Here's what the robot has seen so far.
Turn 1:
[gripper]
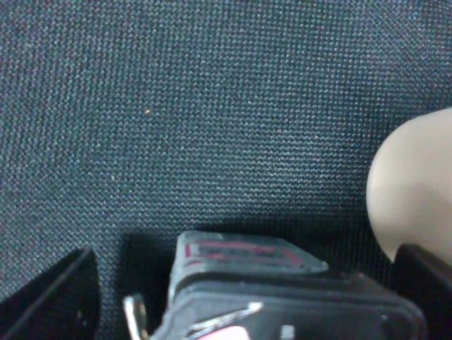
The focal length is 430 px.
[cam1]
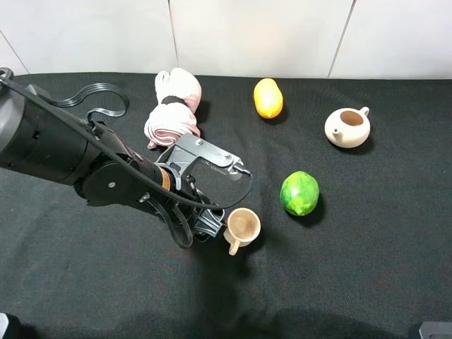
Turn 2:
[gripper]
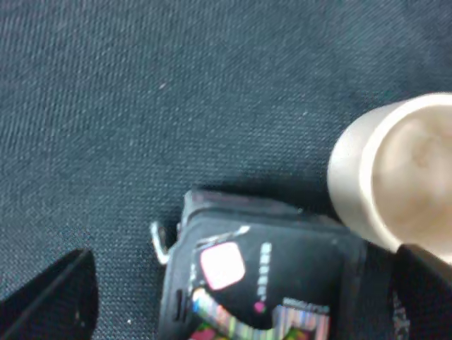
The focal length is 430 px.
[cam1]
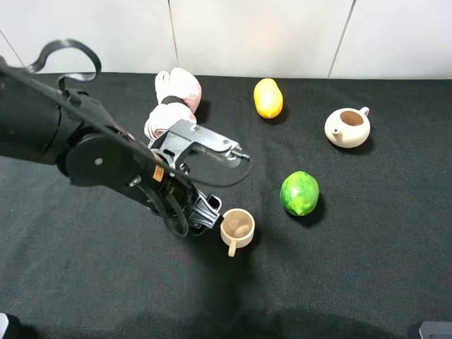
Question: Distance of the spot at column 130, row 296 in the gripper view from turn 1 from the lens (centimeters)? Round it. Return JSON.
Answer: {"answer_cm": 14}

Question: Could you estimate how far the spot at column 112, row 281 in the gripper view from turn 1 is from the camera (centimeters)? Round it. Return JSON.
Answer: {"answer_cm": 14}

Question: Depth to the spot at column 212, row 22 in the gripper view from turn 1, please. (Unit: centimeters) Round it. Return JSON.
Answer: {"answer_cm": 15}

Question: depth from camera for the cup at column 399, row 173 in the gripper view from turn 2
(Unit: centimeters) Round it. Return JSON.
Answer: {"answer_cm": 18}

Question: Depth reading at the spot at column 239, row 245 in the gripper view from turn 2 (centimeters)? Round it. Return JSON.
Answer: {"answer_cm": 10}

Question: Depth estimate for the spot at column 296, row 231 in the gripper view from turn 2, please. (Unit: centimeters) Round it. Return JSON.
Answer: {"answer_cm": 10}

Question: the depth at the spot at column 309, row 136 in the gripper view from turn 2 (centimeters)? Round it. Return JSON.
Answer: {"answer_cm": 17}

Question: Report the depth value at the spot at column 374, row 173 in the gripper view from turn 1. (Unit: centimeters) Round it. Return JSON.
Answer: {"answer_cm": 14}

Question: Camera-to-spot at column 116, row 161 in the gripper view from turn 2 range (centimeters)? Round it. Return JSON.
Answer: {"answer_cm": 17}

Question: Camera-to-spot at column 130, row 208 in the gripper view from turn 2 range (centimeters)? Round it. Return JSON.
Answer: {"answer_cm": 17}

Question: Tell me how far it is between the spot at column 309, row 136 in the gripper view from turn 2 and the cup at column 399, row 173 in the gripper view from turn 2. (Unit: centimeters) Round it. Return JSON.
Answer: {"answer_cm": 4}

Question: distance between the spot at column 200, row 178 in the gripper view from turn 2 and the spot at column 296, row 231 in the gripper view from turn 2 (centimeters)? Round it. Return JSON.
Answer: {"answer_cm": 8}

